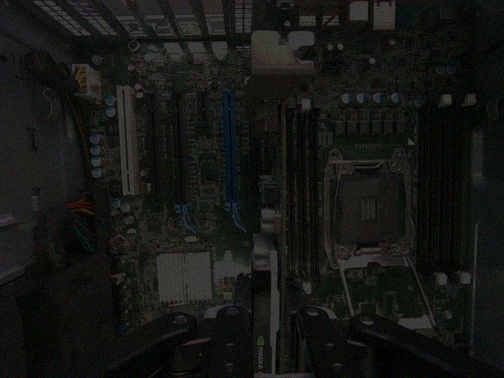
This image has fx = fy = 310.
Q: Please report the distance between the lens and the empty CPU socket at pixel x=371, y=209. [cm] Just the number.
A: 26.8
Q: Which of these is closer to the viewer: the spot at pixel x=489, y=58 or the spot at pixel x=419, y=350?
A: spot at pixel x=419, y=350
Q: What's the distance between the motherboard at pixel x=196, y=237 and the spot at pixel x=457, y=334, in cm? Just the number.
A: 25.4
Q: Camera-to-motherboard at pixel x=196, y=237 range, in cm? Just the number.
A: 26.5
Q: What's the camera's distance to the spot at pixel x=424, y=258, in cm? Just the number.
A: 27.2
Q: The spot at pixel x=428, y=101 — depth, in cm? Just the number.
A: 25.0
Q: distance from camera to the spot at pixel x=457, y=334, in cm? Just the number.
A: 28.2
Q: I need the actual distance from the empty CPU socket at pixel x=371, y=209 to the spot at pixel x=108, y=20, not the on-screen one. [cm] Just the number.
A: 25.1
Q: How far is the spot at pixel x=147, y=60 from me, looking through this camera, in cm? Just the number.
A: 25.3
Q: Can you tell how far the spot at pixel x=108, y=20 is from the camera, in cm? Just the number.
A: 21.6
